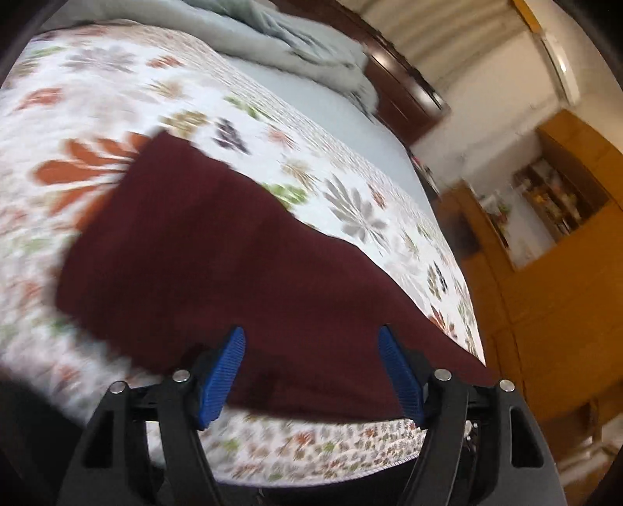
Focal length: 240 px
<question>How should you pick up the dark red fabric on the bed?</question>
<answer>Pinch an edge and lift gently</answer>
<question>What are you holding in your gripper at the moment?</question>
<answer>Nothing; the gripper is open</answer>
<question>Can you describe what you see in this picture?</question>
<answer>A dark maroon cloth lies on a bed with a white floral cover, with a wooden headboard and wooden furniture in the background and two blue-tipped gripper fingers in front.</answer>
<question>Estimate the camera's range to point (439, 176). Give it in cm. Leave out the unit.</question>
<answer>197.4</answer>
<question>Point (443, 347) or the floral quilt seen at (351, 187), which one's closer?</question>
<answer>point (443, 347)</answer>
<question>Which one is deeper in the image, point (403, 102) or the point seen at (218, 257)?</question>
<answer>point (403, 102)</answer>
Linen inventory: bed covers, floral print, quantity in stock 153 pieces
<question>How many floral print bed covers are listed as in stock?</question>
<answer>The inventory lists 153 pieces in stock.</answer>
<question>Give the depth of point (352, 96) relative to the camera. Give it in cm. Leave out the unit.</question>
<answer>110.8</answer>
